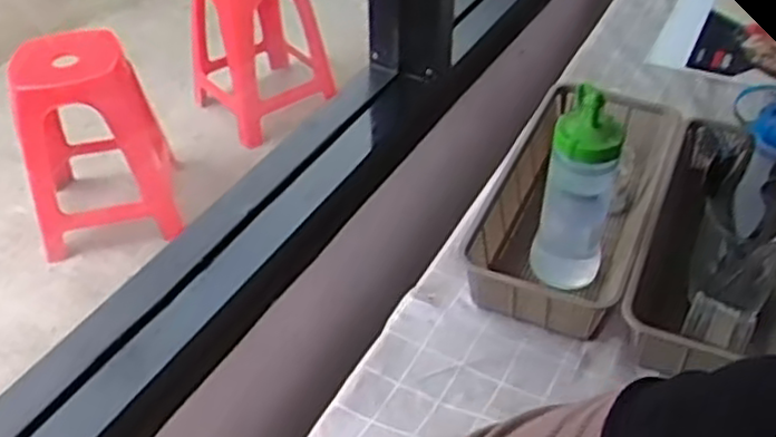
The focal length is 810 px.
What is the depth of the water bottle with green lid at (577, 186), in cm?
76.3
